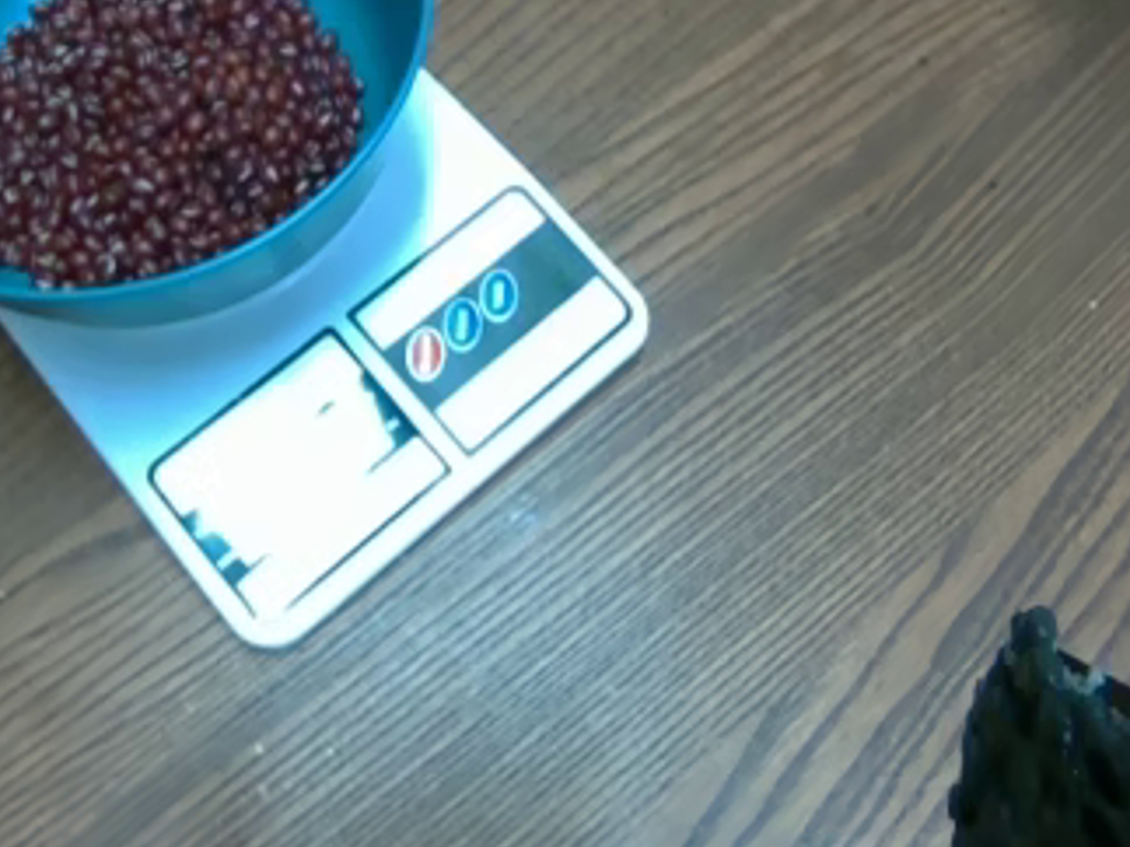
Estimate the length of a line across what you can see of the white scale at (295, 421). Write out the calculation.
Physical size ≈ 15.2 cm
Opposite edges: (129, 489), (535, 179)
Apparent size = √((535 - 129)² + (489 - 179)²) = 511 px
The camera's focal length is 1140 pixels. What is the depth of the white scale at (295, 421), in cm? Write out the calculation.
Distance from the camera = focal length × physical size / apparent size = 1140 × 15.2 / 511 = 33.9 cm
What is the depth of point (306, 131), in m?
0.331
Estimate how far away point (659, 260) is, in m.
0.366
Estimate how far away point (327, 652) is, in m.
0.320
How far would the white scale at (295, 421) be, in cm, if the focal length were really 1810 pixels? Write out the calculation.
Distance from the camera = focal length × physical size / apparent size = 1810 × 15.2 / 511 = 53.8 cm
